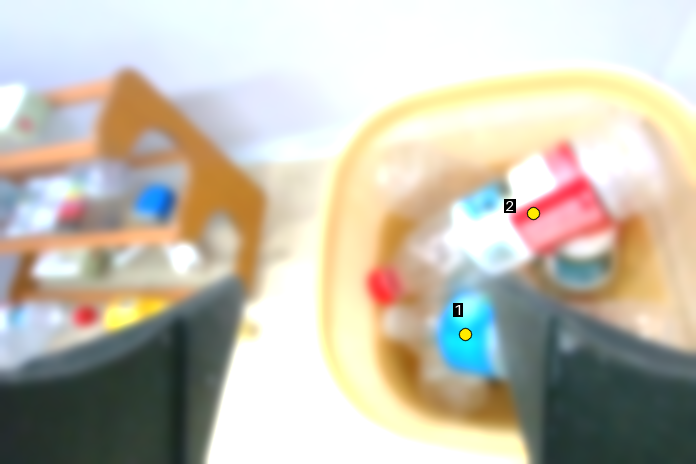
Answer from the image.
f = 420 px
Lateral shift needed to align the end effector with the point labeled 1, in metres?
right by 0.069m
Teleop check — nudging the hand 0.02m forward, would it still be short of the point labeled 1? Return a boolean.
true
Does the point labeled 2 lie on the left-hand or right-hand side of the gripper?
right
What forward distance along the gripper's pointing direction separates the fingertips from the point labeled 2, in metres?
around 0.103m
